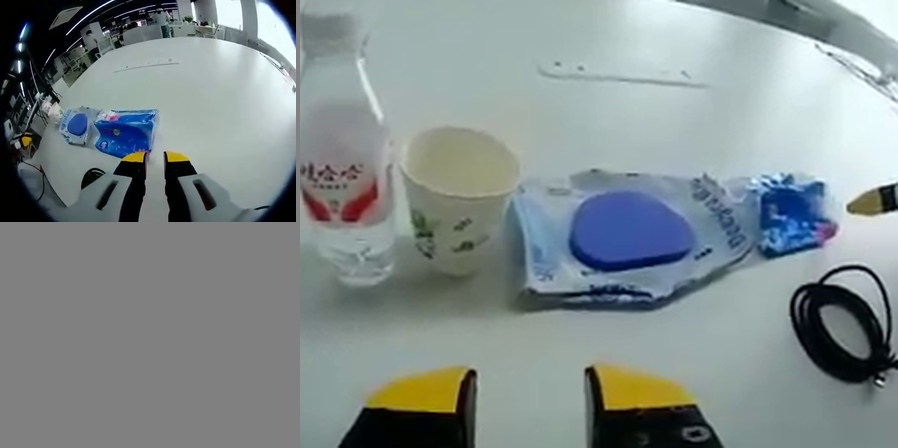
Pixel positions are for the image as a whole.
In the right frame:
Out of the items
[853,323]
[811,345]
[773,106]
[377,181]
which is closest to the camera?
[377,181]

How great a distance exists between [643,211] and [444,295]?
178 millimetres

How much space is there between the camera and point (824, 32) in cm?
218.4

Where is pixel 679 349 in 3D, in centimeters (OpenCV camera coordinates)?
(5.7, 8.7, 28.0)

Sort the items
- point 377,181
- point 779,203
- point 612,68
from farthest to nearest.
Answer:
point 612,68 → point 779,203 → point 377,181

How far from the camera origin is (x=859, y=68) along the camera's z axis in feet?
4.681

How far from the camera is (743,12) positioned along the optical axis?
208.1 cm

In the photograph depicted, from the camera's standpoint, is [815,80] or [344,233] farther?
[815,80]

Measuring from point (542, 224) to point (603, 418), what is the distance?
232mm

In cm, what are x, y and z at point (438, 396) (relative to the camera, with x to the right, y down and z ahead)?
(-3.6, 4.2, 8.8)

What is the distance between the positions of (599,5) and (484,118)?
64.5 cm

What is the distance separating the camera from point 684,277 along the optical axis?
0.322m

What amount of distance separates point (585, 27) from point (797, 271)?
0.597 metres

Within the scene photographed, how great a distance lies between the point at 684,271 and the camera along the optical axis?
1.075 feet

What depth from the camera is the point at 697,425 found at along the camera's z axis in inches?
3.55

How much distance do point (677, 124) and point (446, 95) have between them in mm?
288

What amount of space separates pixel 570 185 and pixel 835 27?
2793mm

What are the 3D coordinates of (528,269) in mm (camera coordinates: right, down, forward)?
(-46, 30, 271)

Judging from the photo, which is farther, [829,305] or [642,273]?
[829,305]

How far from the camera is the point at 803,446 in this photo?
9.51 inches

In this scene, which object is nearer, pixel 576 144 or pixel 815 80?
pixel 576 144

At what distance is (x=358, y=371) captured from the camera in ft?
0.664

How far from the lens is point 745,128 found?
0.574 meters
